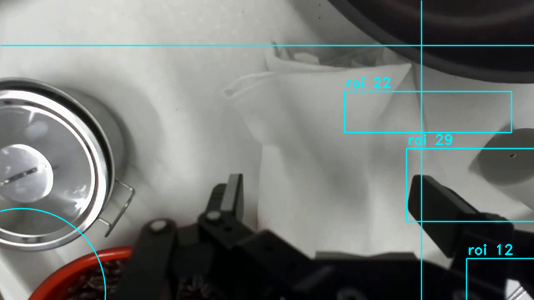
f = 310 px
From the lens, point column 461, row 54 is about 17.9 centimeters away.
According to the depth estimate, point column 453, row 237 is 12.5 centimeters from the camera.
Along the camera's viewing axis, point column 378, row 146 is 21.8 centimeters out.
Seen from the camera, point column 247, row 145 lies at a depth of 22.8 centimeters.
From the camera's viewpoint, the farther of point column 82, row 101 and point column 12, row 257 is point column 12, row 257.
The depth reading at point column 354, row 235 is 23.1 centimeters.
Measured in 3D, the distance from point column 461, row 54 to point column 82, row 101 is 22.8 centimeters.
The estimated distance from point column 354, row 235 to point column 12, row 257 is 26.8 centimeters.
